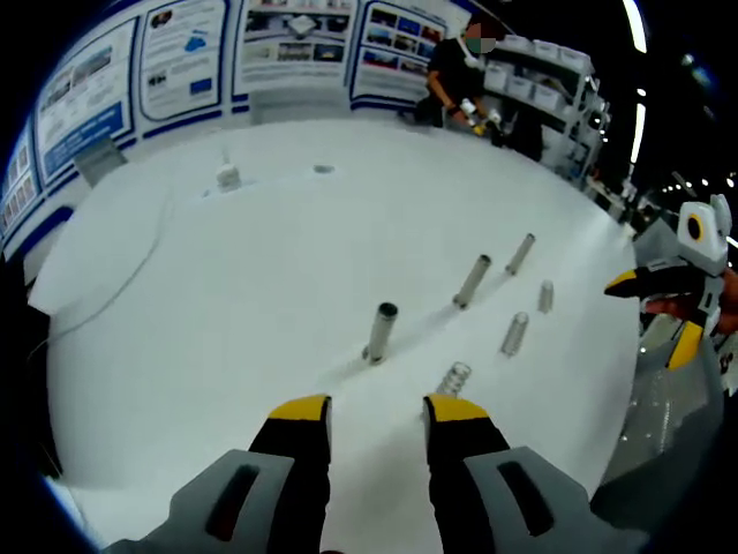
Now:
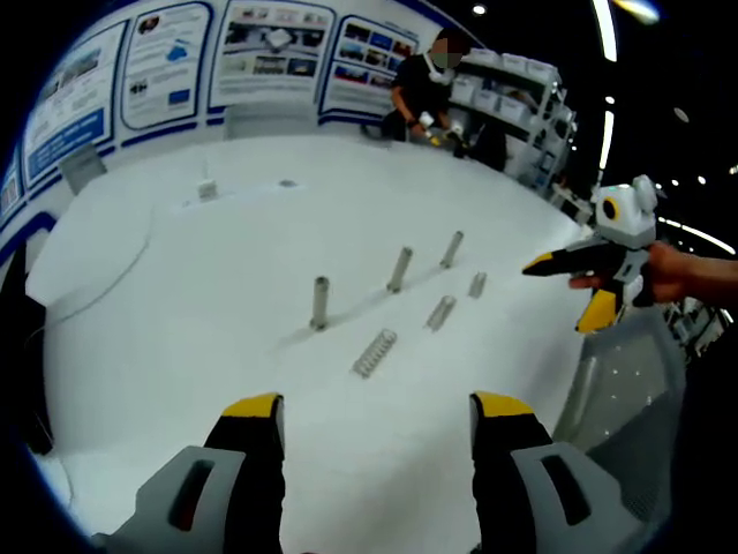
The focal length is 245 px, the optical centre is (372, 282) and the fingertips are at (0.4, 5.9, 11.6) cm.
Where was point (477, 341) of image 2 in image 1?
[552, 367]
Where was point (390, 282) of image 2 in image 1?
[458, 295]
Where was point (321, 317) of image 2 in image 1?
[378, 349]
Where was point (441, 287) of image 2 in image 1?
[509, 300]
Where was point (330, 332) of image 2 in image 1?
[389, 366]
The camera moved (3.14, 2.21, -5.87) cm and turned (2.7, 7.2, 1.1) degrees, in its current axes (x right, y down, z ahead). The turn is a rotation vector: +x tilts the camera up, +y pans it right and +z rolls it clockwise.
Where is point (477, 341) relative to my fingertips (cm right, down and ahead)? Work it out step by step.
Match in image 1: (552, 367)
Lens distortion: too large to triangulate
Estimated depth ≈ 26.0 cm
Right of the camera ≈ 12.2 cm
Down from the camera ≈ 6.8 cm
From the fingertips = (right, down, depth) - fingertips = (12.2, 6.8, 26.0) - (0.4, 5.9, 11.6) = (11.8, 0.9, 14.4) cm
Between the fingers? no
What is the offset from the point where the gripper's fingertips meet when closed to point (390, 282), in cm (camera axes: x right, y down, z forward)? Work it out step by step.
Match in image 1: (458, 295)
Lens distortion: too large to triangulate
Estimated depth ≈ 28.8 cm
Right of the camera = (x - centre x) × depth / focal length = (390 - 372) × 28.8 / 245 = 2.1 cm
Down from the camera = (y - centre y) × depth / focal length = (282 - 282) × 28.8 / 245 = 0.0 cm
From the fingertips = (right, down, depth) - fingertips = (2.1, 0.0, 28.8) - (0.4, 5.9, 11.6) = (1.7, -5.9, 17.2) cm
Between the fingers? no
